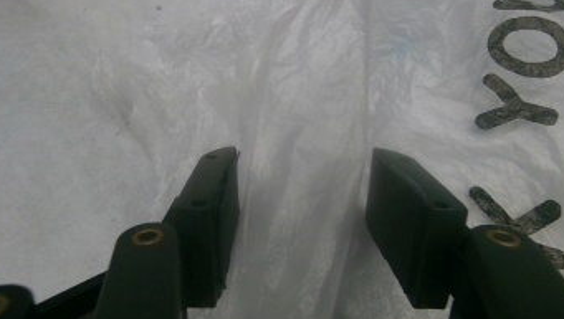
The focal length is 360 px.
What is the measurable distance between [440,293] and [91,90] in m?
0.13

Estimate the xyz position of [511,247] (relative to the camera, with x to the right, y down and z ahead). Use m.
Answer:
(0.041, 0.016, 0.065)

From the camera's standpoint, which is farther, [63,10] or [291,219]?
[63,10]

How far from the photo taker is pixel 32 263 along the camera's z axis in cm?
9.8

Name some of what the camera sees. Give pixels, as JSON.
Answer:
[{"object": "clear printed plastic bag", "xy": [315, 118]}]

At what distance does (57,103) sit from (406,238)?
0.12 m

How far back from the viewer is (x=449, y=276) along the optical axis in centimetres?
7.1

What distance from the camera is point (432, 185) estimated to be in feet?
0.25

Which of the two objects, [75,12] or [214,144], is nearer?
[214,144]

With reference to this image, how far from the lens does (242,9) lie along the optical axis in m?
0.15

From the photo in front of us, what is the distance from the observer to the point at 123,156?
11.6 cm

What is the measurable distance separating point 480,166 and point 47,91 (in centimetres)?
15.2

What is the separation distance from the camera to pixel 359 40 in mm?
134

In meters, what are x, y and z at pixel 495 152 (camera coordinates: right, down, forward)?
(0.072, -0.002, 0.123)

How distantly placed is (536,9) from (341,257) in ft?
0.48

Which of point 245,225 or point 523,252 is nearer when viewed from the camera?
point 523,252

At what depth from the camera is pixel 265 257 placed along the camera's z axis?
3.55 inches

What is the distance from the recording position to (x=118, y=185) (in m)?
0.11
